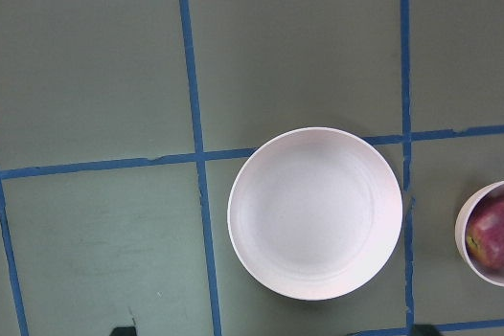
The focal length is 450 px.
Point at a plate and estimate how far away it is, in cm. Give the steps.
Position in the image: (316, 212)
Edges: (227, 213), (401, 213)
Span in pixels = 401 - 227 = 174 px
Physical span ≈ 19.5 cm
Depth = focal length * physical span / span in pixels = 450 * 19.5 / 174 = 50.4 cm
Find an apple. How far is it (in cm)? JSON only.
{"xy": [502, 234], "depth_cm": 46.9}
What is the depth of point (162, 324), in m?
0.55
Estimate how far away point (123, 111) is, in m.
0.51
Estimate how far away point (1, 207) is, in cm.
52.2
